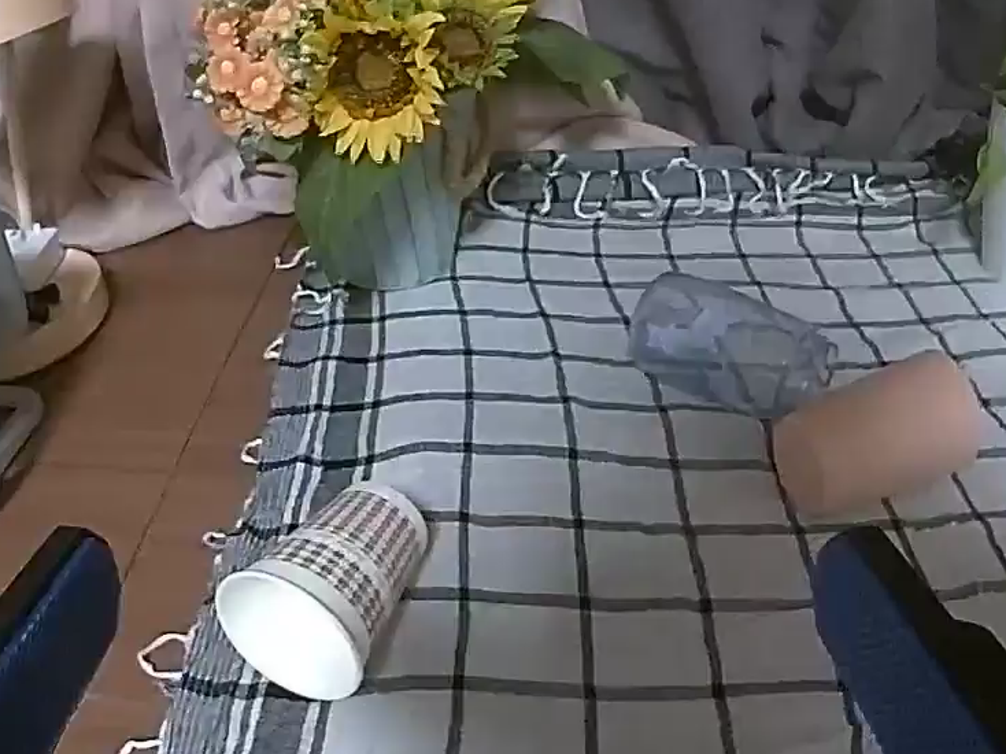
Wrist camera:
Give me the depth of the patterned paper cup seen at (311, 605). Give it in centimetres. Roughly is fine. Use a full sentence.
Along the camera's viewing axis, the patterned paper cup seen at (311, 605) is 32 centimetres out.
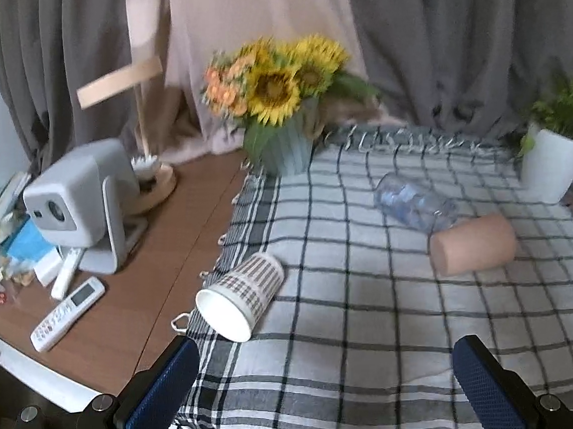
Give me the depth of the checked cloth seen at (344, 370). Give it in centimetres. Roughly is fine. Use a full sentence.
Along the camera's viewing axis, the checked cloth seen at (344, 370) is 30 centimetres out.
